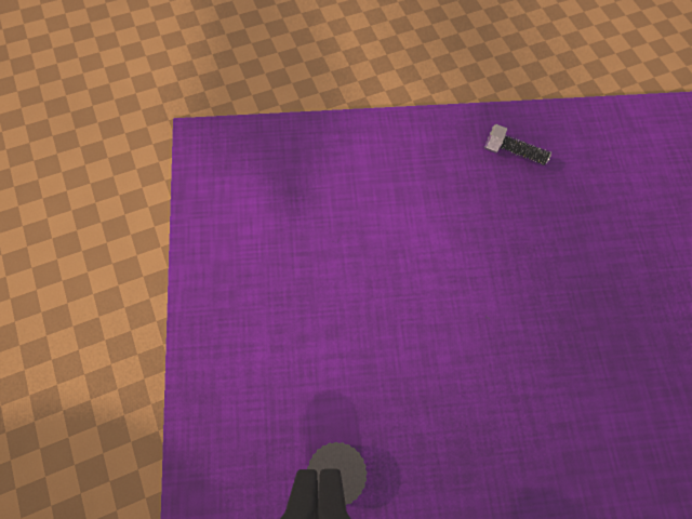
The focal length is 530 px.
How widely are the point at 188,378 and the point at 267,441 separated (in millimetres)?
54

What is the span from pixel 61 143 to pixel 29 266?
8.4 cm

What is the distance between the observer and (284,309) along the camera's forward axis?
0.975 ft

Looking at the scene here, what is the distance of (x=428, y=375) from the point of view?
11.29 inches

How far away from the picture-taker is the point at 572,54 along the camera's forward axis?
0.38m

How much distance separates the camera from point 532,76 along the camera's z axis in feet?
1.22

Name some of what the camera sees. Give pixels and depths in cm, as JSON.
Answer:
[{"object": "bolt", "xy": [515, 146], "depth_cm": 33.3}, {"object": "cap", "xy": [345, 463], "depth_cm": 25.2}]

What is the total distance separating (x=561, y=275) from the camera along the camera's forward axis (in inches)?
12.30

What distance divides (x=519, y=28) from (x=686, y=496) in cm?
31.8

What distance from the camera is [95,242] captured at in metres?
0.31

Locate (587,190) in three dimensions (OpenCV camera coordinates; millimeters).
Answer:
(154, -44, 335)

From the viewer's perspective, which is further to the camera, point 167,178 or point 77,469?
point 167,178

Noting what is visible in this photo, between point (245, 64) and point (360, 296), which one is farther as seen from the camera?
point (245, 64)

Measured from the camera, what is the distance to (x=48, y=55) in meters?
0.36

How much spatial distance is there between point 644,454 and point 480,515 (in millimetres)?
95

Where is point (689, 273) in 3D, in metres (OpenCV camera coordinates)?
(0.207, 0.008, 0.317)

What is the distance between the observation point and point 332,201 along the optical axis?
1.064 feet

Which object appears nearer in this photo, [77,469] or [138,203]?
[77,469]
